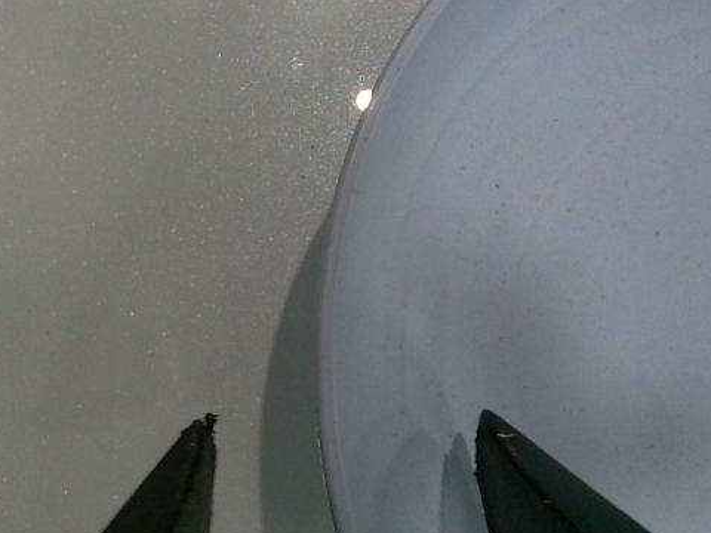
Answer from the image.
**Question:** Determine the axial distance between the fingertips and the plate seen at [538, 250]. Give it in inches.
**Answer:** Something like 1.1 in.

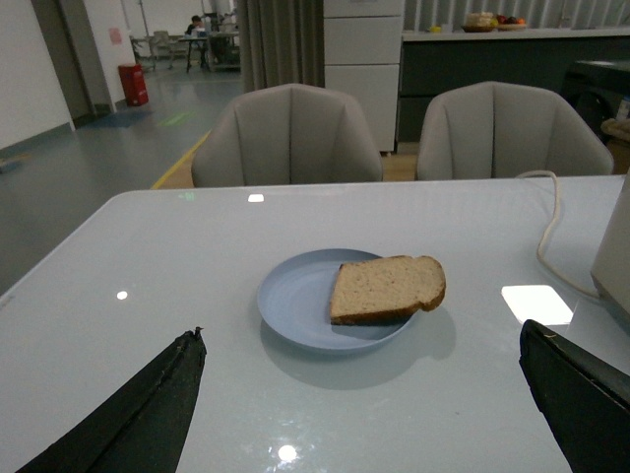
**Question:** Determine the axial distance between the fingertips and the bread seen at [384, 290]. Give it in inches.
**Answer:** Something like 11.9 in.

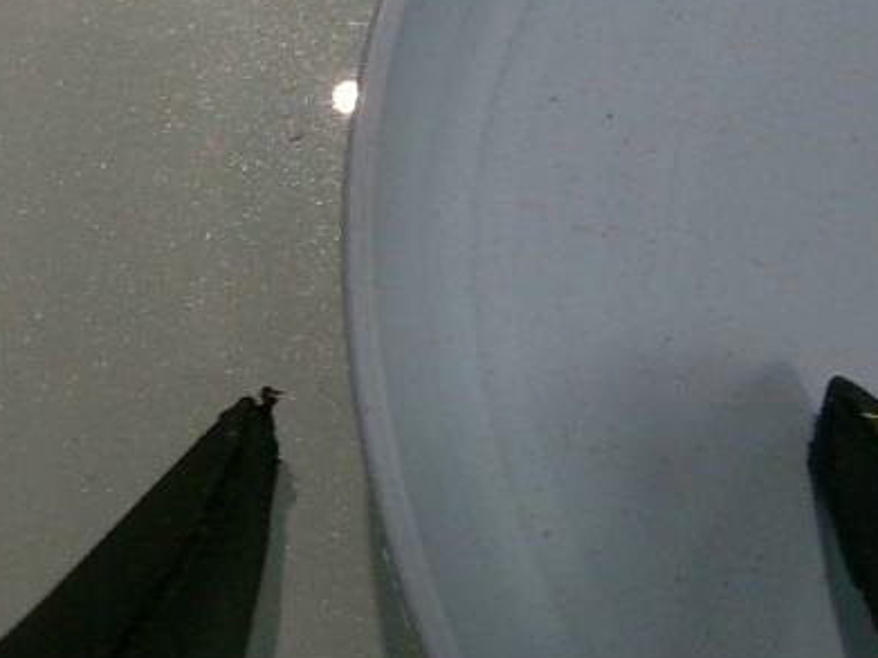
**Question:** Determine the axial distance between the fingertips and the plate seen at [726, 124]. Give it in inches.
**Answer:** Something like 1.3 in.

